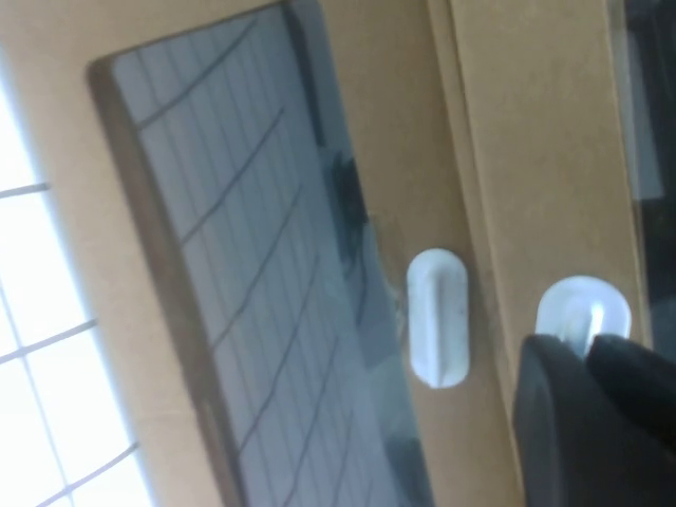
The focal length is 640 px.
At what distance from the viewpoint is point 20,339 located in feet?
0.681

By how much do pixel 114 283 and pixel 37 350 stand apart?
35 mm

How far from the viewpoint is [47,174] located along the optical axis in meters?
0.202

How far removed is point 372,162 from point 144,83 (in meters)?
0.074

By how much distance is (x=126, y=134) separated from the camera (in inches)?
7.58

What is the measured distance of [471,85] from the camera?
0.144 meters

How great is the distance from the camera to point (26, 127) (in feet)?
0.649

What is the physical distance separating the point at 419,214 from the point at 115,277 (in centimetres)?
10.2

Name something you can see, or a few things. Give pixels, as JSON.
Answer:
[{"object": "window", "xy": [244, 265]}]

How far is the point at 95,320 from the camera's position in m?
0.217

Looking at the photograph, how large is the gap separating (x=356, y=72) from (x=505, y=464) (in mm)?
114

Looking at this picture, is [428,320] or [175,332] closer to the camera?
[428,320]

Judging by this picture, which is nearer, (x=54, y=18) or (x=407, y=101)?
(x=407, y=101)

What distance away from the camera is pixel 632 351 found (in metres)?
0.104

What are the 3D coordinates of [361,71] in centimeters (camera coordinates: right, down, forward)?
(0.8, -4.7, 15.9)

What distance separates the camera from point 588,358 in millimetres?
103

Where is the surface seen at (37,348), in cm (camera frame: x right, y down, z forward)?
(-9.6, 2.9, 21.2)

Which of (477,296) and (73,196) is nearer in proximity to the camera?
(477,296)
